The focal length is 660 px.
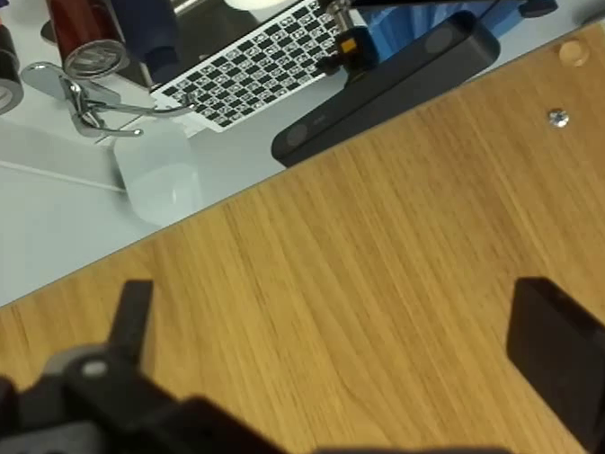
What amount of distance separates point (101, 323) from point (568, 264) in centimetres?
25.9

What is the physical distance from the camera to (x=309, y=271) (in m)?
0.36

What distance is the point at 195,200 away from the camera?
146.0cm

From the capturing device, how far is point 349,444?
34.2cm

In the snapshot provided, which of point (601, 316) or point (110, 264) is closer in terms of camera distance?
point (601, 316)

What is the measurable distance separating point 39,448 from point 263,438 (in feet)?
0.14

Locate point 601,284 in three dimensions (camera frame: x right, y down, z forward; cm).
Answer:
(12.7, 2.5, 30.9)

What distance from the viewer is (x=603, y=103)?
31.4cm

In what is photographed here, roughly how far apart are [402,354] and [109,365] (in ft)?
0.79

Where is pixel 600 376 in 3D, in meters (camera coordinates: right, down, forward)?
(0.055, 0.028, 0.135)

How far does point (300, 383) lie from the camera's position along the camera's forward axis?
353mm

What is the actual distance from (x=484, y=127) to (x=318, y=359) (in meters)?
0.14

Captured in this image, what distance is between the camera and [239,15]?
1202 millimetres

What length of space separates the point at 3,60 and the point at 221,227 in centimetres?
82.1

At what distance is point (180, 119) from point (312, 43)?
1.086ft

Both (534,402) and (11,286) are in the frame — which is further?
(11,286)

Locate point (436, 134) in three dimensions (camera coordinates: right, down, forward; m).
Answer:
(0.065, -0.046, 0.341)

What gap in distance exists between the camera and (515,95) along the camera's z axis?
1.079 feet

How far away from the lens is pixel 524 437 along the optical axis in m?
0.32

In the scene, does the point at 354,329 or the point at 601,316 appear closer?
the point at 601,316

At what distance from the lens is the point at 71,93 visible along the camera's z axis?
3.961 ft

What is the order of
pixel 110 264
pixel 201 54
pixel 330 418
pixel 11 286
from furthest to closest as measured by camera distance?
1. pixel 201 54
2. pixel 11 286
3. pixel 110 264
4. pixel 330 418

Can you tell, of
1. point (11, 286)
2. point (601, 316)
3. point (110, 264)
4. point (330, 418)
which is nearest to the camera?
point (601, 316)
